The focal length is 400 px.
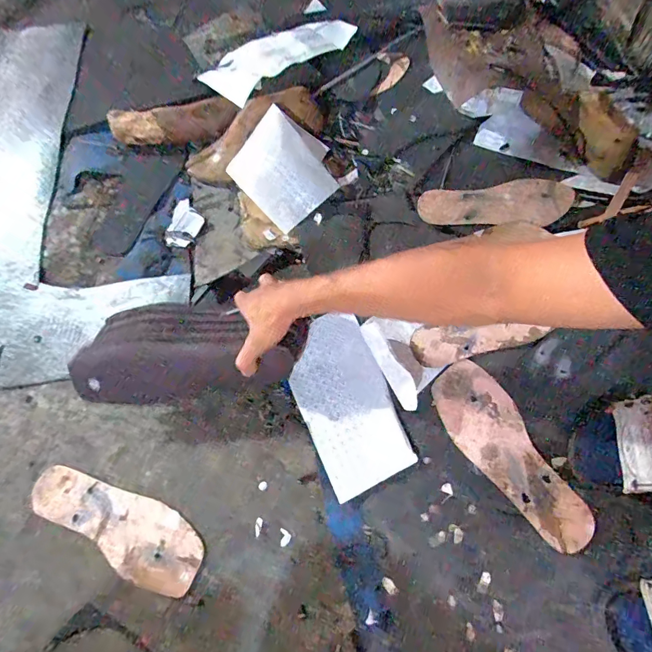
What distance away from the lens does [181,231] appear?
2.258ft

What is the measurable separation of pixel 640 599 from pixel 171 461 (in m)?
0.602

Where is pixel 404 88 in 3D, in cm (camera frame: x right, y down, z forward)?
(14.6, -42.7, 70.4)

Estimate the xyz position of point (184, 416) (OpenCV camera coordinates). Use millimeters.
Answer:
(-195, 128, 601)

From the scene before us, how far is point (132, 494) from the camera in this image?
1.897ft

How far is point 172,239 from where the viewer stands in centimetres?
68.9

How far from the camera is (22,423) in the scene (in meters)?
0.645

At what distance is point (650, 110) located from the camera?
57.4 cm

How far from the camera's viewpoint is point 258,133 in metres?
0.639

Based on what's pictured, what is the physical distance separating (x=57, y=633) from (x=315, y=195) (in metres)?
0.674

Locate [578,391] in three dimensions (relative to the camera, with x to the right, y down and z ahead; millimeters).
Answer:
(341, 88, 505)

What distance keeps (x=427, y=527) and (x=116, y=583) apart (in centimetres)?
40.5

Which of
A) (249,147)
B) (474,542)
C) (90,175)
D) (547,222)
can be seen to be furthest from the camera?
(90,175)

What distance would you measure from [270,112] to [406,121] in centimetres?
22.8

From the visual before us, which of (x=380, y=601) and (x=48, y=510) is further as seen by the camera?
(x=48, y=510)

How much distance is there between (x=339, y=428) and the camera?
54.7 centimetres

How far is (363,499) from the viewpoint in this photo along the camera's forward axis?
1.723 ft

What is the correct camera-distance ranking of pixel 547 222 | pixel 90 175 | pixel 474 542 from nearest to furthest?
pixel 474 542 < pixel 547 222 < pixel 90 175

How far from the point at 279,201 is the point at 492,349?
0.392 m

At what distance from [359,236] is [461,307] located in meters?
0.317

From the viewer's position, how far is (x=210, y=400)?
1.950 feet

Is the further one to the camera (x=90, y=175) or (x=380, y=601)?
(x=90, y=175)

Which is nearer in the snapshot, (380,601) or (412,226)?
(380,601)
